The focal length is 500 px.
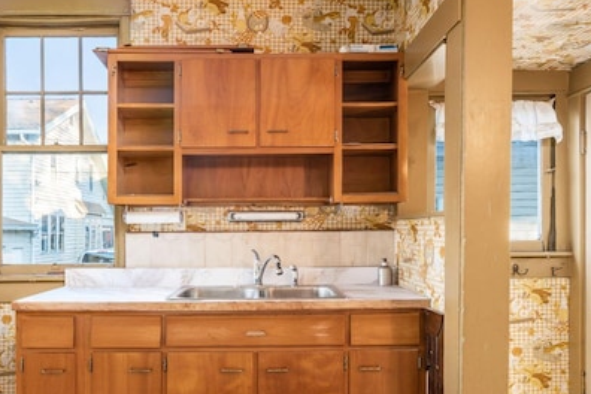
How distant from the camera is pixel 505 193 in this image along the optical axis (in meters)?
2.05

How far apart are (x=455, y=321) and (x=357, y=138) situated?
137cm

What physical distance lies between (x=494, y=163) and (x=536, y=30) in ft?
3.21

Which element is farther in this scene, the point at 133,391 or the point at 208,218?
the point at 208,218

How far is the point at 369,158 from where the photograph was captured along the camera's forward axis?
3110 millimetres

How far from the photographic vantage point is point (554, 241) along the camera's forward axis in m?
3.32

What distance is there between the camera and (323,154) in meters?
2.97

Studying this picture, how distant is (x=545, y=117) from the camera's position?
3302 millimetres

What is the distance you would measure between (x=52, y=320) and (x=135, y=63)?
1.49 m

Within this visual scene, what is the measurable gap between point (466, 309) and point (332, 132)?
1240mm

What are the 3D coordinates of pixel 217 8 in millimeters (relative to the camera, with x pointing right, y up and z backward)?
(-489, 1155, -3118)

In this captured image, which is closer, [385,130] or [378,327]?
[378,327]

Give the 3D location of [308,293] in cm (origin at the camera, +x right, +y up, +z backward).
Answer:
(7, -57, -294)

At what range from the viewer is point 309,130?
111 inches

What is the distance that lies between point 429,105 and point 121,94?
1818 mm

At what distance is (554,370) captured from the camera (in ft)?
10.5

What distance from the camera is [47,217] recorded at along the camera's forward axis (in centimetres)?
303

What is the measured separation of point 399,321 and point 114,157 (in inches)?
69.0

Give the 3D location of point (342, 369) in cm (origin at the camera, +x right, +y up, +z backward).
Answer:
(22, -83, -238)

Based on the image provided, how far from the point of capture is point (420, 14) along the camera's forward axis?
268 centimetres

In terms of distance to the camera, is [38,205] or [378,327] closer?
[378,327]
